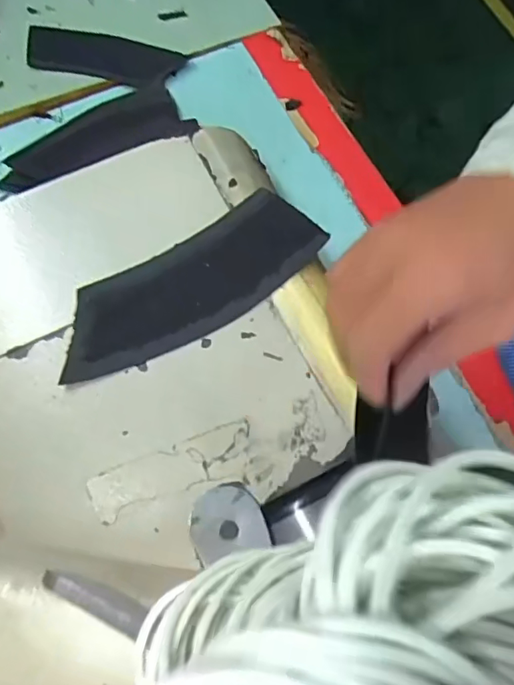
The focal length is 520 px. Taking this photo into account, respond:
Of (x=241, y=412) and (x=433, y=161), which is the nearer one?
(x=241, y=412)

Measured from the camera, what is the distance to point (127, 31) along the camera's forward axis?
0.541m

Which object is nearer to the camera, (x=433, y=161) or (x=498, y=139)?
(x=498, y=139)

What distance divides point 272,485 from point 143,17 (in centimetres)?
51.6

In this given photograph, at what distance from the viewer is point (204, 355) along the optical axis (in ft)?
0.919

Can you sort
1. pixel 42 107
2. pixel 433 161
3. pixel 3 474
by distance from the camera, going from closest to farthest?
pixel 3 474 < pixel 42 107 < pixel 433 161

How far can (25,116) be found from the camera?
0.506 meters

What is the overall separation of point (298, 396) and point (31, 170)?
1.151ft

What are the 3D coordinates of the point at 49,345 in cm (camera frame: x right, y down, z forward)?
(-11.1, 0.2, 27.9)

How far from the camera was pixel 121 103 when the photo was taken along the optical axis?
0.487 m

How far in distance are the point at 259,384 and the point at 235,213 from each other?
0.103 meters

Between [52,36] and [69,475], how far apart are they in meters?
0.474

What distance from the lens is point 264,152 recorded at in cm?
50.1

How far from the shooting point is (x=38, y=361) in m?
0.275

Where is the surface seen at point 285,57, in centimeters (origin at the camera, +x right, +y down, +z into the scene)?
(2.9, -29.3, 53.5)

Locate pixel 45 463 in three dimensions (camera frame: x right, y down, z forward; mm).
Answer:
(-106, 60, 259)

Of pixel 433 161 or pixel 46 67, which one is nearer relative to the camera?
pixel 46 67

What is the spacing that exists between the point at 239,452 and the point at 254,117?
0.369 metres

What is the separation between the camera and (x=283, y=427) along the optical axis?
0.268 metres

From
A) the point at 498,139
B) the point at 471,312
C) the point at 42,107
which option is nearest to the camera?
the point at 471,312

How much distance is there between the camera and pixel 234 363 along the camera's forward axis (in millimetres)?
279

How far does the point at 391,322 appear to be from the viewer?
0.678 ft

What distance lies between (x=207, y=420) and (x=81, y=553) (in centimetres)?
8.5
